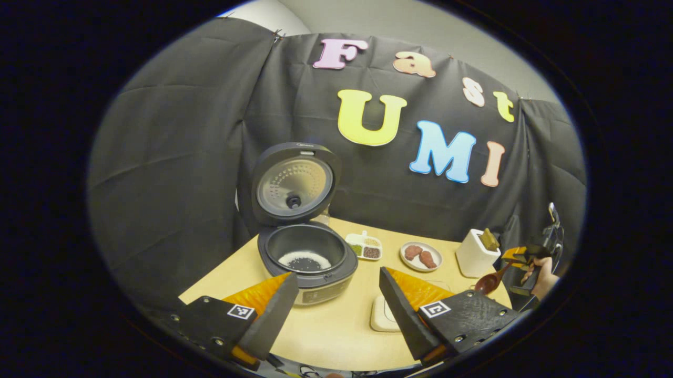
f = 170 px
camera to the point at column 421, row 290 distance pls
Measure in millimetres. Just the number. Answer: 91
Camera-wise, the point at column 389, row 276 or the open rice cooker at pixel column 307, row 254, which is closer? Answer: point at column 389, row 276
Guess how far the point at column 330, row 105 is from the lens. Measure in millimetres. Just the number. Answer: 794
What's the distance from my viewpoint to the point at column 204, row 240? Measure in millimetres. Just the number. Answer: 693
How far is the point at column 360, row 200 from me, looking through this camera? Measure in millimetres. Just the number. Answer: 909
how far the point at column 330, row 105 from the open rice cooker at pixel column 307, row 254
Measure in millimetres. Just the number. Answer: 826
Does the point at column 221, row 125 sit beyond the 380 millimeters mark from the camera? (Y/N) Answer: Y
